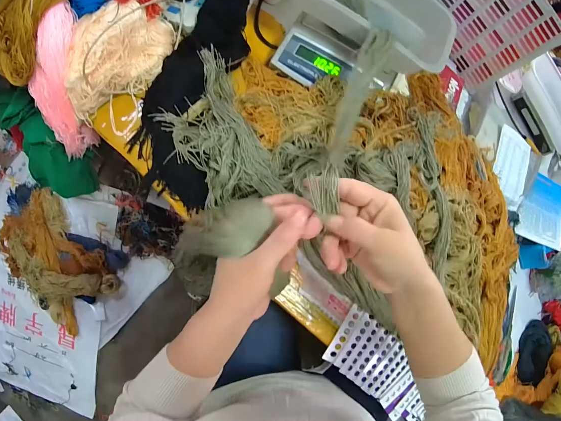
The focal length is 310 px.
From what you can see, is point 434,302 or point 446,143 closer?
point 434,302

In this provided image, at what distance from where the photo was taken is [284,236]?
8.82 inches

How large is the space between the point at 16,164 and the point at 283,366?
3.774 ft

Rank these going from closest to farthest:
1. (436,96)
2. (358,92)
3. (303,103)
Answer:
(358,92) → (303,103) → (436,96)

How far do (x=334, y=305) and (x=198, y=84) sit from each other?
0.386 meters

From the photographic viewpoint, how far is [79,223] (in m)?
0.869

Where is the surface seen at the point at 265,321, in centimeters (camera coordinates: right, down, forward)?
(-2.3, 17.9, 47.5)

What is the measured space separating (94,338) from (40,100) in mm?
814

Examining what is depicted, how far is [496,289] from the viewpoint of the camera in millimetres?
474

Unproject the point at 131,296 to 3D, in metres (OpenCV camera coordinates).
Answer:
(-0.484, 0.281, 0.900)

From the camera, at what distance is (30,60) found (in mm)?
280

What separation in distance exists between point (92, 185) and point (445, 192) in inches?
29.71

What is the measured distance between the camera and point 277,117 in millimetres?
423

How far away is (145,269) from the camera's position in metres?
0.920

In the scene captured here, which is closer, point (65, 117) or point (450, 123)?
point (65, 117)

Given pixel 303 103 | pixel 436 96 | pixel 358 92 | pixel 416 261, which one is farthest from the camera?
pixel 436 96

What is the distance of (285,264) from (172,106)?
0.895 feet

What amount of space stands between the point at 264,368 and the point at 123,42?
1.799ft

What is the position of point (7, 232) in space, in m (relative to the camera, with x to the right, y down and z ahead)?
(-0.988, 0.075, 0.798)

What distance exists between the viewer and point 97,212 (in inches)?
35.90

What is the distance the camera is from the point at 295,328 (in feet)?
1.686

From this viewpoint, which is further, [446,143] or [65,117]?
[446,143]

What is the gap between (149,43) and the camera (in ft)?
1.270
